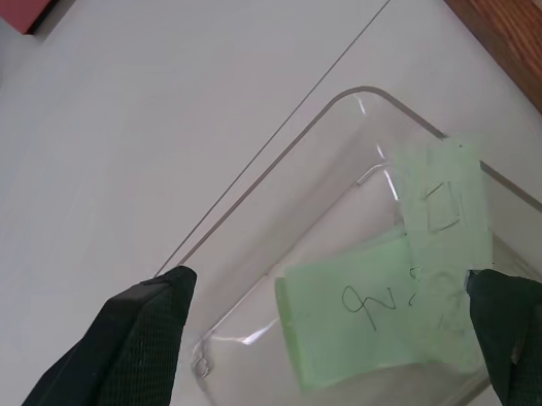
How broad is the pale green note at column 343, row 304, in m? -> 0.054 meters.
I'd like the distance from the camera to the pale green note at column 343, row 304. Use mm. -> 164 millimeters.
